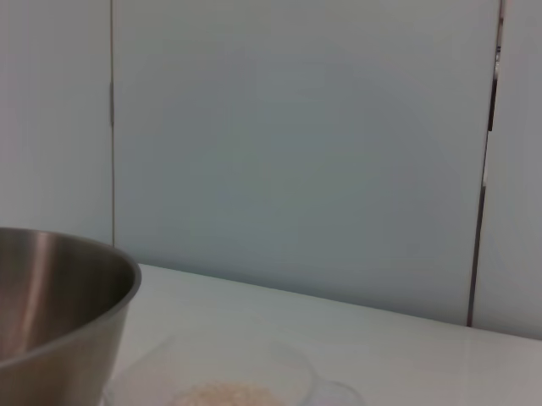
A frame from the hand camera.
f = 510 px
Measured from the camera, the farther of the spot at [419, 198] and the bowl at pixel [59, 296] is the spot at [419, 198].
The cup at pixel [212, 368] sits 34.9 centimetres from the camera.
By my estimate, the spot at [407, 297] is 48.3 centimetres from the camera.
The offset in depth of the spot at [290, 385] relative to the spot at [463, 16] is -9.4 centimetres.
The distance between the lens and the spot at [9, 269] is 29.9 centimetres.
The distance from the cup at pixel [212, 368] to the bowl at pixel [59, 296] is 11.5 centimetres.
